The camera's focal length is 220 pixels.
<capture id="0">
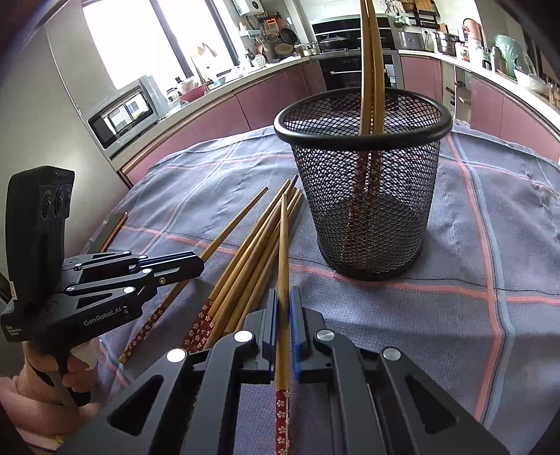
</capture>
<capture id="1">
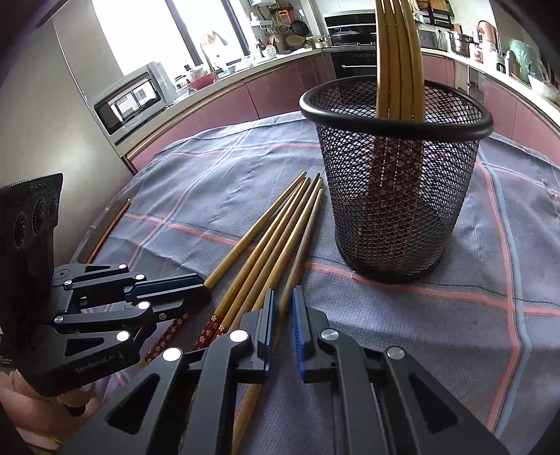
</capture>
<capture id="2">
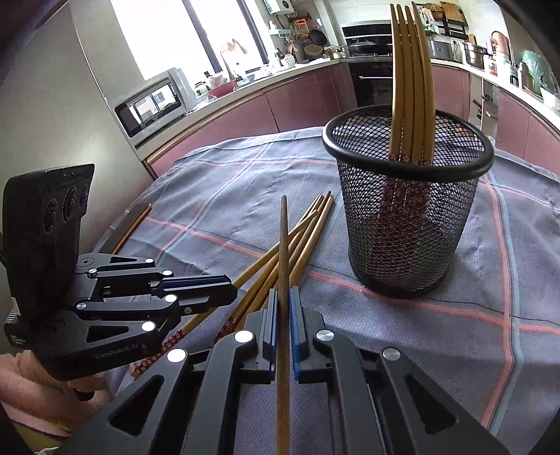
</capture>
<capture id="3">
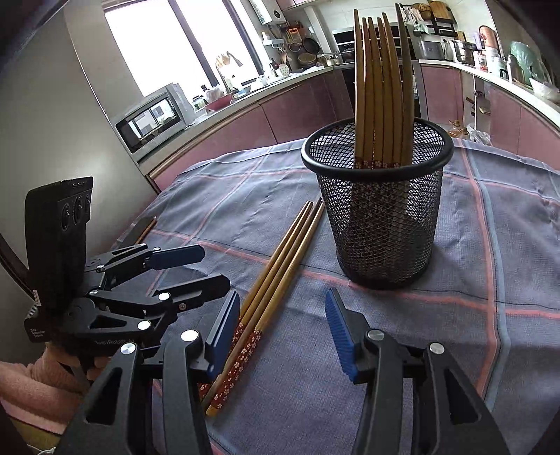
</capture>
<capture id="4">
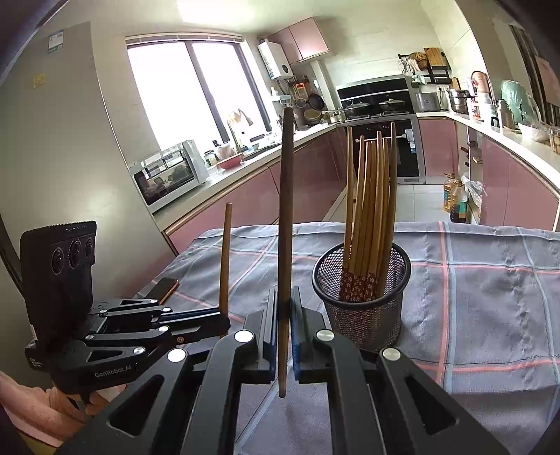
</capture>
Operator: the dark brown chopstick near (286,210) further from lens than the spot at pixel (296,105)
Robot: nope
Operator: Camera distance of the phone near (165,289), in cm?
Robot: about 43.2 cm
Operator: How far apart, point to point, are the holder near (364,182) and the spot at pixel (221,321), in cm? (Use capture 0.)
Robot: about 12.1 cm
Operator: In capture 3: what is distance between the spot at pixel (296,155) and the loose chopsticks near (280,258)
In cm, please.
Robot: about 20.9 cm
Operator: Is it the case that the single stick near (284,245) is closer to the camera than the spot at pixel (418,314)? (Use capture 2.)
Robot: nope
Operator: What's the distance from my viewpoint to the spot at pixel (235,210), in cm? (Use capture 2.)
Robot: about 24.8 cm
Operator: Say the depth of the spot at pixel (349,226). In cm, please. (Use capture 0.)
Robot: about 10.6 cm
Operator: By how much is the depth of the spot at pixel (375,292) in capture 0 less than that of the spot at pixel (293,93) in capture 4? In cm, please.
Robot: 218.8 cm
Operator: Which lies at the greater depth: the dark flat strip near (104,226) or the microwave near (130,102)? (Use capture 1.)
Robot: the microwave
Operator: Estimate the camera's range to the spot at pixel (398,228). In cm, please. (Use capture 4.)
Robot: about 33.4 cm
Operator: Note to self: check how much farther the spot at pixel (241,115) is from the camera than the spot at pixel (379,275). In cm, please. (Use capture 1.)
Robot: about 82.6 cm
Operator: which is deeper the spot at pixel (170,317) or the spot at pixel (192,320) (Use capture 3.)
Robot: the spot at pixel (192,320)
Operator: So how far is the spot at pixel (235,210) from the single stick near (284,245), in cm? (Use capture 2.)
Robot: about 11.9 cm
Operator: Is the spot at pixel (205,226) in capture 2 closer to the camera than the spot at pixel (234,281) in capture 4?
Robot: yep
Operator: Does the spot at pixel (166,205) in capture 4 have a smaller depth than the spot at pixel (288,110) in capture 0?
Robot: nope
